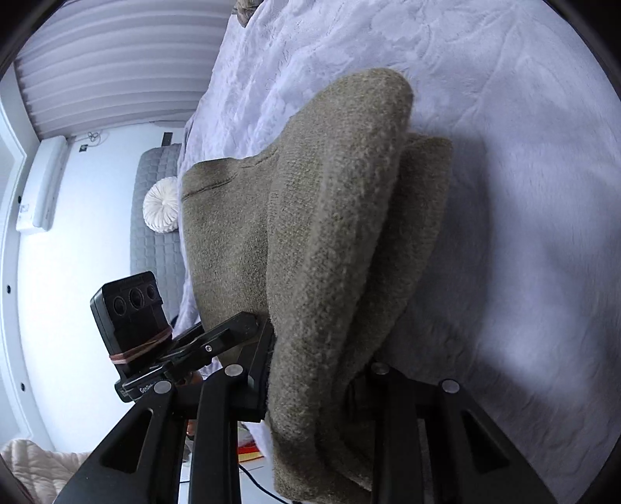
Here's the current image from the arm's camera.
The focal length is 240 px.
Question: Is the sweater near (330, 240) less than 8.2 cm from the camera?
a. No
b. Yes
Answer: b

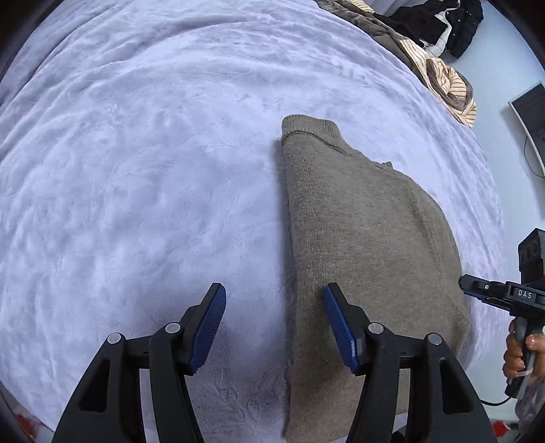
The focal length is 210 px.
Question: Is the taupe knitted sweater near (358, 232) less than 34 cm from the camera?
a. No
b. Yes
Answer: b

